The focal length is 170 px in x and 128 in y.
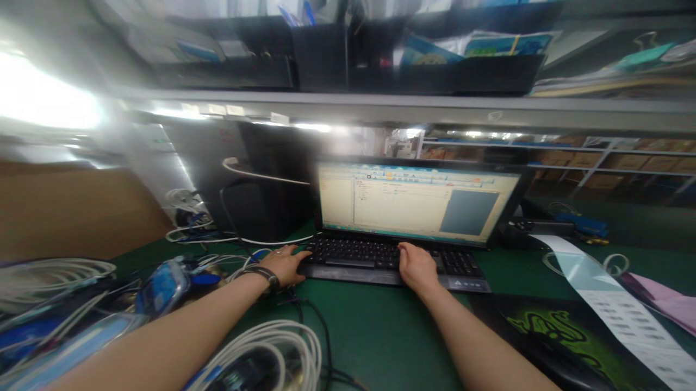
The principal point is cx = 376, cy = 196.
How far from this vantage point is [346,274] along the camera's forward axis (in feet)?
1.266

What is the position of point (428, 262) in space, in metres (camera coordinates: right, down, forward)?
(0.102, 0.171, 0.338)

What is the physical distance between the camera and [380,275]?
0.383 m

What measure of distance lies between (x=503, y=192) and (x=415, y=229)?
0.213m

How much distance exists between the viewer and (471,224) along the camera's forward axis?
2.082ft

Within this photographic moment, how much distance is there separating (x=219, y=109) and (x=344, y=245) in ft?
1.554

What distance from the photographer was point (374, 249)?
1.467 ft

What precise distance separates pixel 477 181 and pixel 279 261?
0.440 metres

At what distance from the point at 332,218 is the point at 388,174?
0.213 meters

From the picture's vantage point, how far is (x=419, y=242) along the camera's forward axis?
46.5cm

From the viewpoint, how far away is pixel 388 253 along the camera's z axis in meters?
0.434

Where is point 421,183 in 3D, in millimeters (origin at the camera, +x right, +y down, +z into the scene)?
(95, -39, 365)

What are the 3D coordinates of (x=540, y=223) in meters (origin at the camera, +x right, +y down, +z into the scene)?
(0.459, 0.099, 0.482)

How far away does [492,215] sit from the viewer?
0.376 meters

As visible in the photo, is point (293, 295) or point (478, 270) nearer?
point (293, 295)

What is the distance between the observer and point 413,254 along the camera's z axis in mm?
347

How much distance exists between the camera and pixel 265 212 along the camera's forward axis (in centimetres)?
44.7

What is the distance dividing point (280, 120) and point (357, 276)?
1.503 feet

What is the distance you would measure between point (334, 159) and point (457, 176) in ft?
0.851
